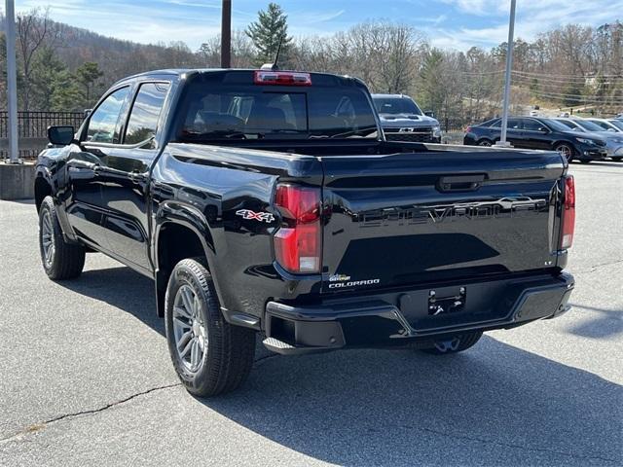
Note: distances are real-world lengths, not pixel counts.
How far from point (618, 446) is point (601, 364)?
51.4 inches

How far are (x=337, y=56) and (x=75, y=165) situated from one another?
57.0 m

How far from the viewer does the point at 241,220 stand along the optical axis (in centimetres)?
356

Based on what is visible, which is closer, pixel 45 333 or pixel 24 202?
pixel 45 333

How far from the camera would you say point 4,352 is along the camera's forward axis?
4.79 meters

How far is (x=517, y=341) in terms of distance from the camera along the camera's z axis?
535cm

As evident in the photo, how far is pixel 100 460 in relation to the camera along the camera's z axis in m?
3.35

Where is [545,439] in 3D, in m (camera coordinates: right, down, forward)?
(1.25, 1.10, 3.69)

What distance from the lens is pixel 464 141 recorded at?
26.3 metres

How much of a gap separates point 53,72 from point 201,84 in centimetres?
3718

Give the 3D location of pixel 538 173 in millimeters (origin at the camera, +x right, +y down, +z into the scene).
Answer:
(1270, -335, 3877)

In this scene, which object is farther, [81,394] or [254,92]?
[254,92]

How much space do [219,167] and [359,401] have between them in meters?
1.61

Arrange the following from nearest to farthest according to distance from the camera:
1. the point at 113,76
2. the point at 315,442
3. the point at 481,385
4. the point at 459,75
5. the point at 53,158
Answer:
the point at 315,442 → the point at 481,385 → the point at 53,158 → the point at 113,76 → the point at 459,75

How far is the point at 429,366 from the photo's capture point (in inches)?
188

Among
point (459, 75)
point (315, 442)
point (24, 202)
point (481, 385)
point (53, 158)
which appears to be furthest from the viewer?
point (459, 75)

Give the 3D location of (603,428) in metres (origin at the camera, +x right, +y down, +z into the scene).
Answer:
(1.61, 1.08, 3.84)

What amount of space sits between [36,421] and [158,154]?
1823 mm

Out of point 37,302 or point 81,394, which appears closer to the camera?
point 81,394

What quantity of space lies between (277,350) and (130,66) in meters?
49.8

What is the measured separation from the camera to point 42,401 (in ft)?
13.2

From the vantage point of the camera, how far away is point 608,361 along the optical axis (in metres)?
4.92

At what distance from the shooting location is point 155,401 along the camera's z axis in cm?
407
